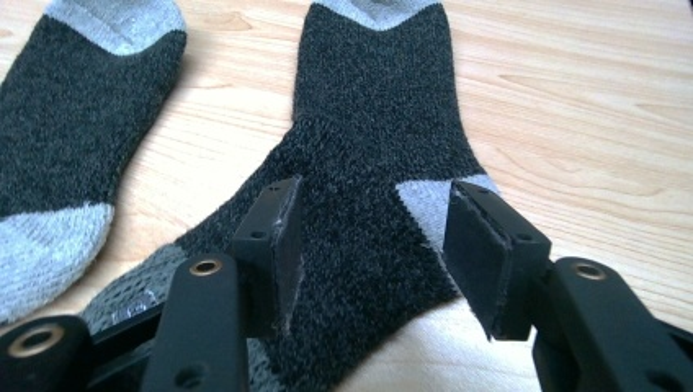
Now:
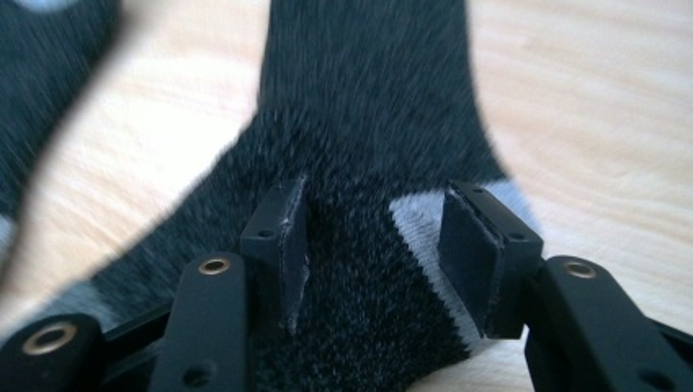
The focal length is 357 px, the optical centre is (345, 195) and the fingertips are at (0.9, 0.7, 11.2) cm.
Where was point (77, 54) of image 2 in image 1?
[153, 87]
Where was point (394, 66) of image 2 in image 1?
[396, 91]
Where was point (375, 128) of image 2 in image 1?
[382, 135]
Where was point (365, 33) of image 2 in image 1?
[373, 67]
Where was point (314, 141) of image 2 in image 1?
[337, 140]
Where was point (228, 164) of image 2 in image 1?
[275, 156]
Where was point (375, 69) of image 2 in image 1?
[381, 94]
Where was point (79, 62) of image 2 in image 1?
[155, 93]
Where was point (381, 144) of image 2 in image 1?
[387, 146]
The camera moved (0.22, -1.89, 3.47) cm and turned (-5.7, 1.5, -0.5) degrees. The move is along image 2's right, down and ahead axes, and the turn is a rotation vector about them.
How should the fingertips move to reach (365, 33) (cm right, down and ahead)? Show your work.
Same point in image 1: (373, 67)
Lens distortion: small
Without the rotation = (373, 67) rotated by (5.7, -1.5, 0.5) degrees = (366, 26)
Shift in y = 26 - 33 = -7 px, too small to triangulate
Depth by eye ≈ 15.4 cm
Right of the camera = (x - centre x) × depth / focal length = (365 - 345) × 15.4 / 357 = 0.9 cm
Down from the camera = (y - centre y) × depth / focal length = (33 - 195) × 15.4 / 357 = -7.0 cm
Offset = (right, down, depth) - fingertips = (0.9, -7.0, 15.4) - (0.9, 0.7, 11.2) = (0.0, -7.7, 4.2) cm
Would the fingertips close on that exact spot? no
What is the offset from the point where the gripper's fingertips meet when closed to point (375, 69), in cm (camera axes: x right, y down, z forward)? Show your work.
Same point in image 1: (381, 94)
Lens distortion: small
Without the rotation = (381, 94) rotated by (5.7, -1.5, 0.5) degrees = (374, 55)
Shift in y = 55 - 69 = -14 px
Pixels from centre = 55 - 195 = -140 px
Depth = (focal length × move down - pixels from centre × move ahead) / shift = (357 × (-1.89) - (-140) × 3.47) / (-14) = (-674.73 - (-485.8)) / (-14) = -188.93 / (-14) = 13.5 cm
Right of the camera = (x - centre x) × depth / focal length = (375 - 345) × 13.5 / 357 = 1.1 cm
Down from the camera = (y - centre y) × depth / focal length = (69 - 195) × 13.5 / 357 = -4.8 cm
Offset = (right, down, depth) - fingertips = (1.1, -4.8, 13.5) - (0.9, 0.7, 11.2) = (0.2, -5.5, 2.3) cm
Would the fingertips close on that exact spot? no
